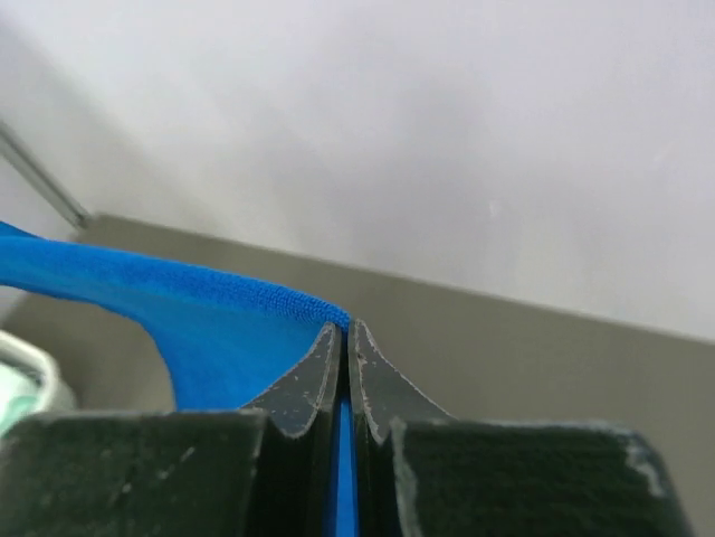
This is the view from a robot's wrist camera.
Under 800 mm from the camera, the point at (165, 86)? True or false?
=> true
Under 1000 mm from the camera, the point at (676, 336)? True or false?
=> true
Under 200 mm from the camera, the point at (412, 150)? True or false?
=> false
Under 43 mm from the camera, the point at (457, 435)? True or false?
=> true
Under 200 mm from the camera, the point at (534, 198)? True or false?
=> false
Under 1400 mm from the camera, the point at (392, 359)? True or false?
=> true
